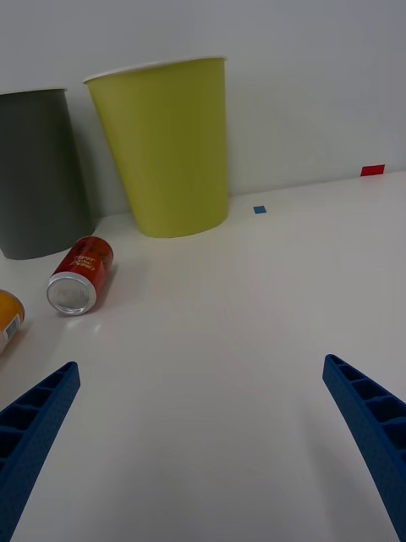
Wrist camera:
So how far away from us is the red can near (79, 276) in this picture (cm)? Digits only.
33.5
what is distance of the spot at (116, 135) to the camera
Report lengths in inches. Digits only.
17.6
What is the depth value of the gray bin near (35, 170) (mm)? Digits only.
469
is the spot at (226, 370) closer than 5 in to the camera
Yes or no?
no
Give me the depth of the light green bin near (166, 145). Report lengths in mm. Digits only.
440
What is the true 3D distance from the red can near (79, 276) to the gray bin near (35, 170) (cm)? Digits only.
23.1
